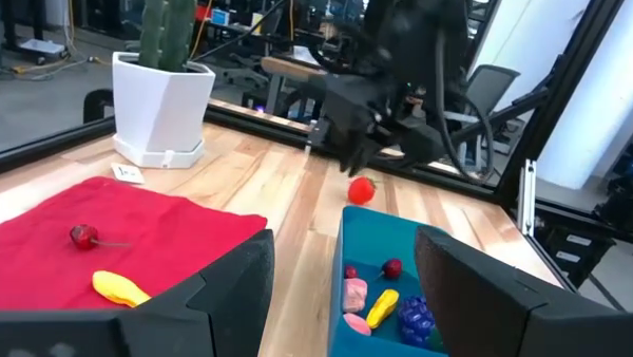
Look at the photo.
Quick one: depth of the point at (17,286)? 26.2 cm
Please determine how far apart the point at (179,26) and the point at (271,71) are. 157.4 cm
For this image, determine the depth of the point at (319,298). 34.6 cm
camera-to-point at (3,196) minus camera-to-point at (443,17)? 6.5 cm
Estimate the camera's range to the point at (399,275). 40.4 cm
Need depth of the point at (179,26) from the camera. 46.1 cm
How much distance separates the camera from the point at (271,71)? 197.8 cm
